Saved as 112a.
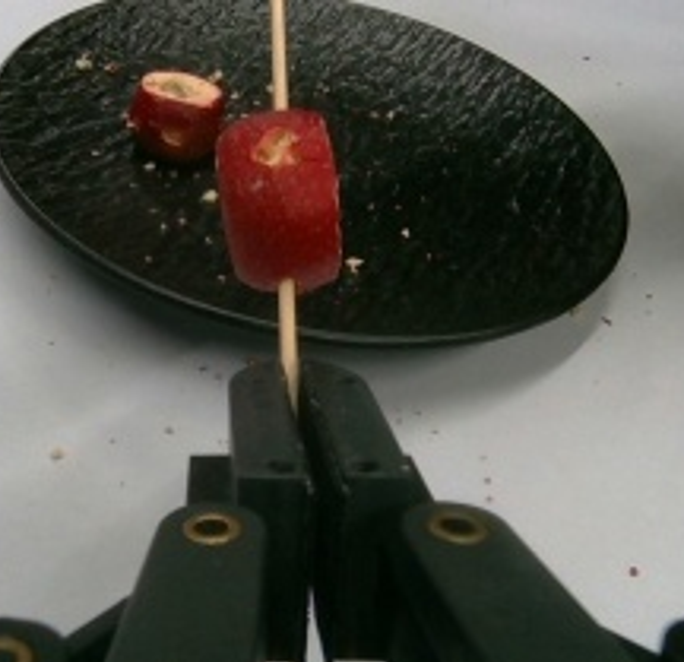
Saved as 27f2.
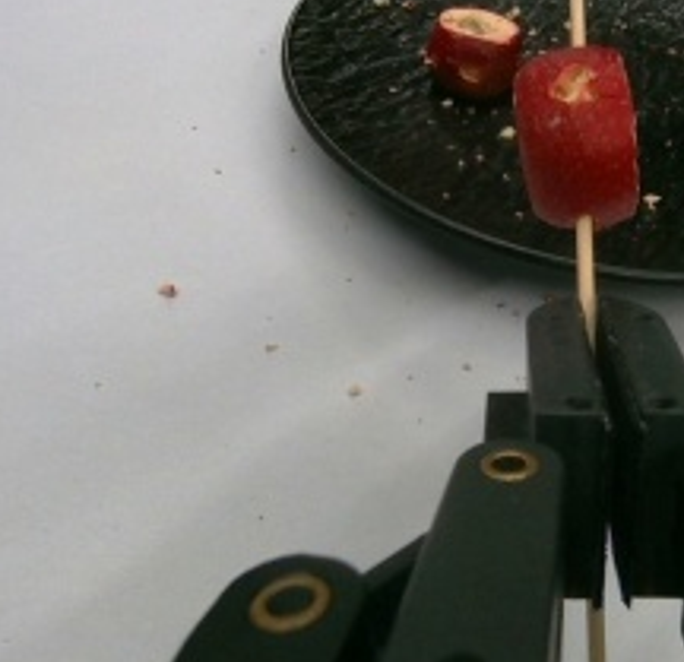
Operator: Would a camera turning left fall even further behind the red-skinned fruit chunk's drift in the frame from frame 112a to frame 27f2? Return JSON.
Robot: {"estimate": "yes"}
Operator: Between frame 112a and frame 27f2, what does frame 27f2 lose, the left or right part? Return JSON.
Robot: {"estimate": "right"}
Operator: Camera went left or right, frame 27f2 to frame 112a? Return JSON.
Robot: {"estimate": "right"}
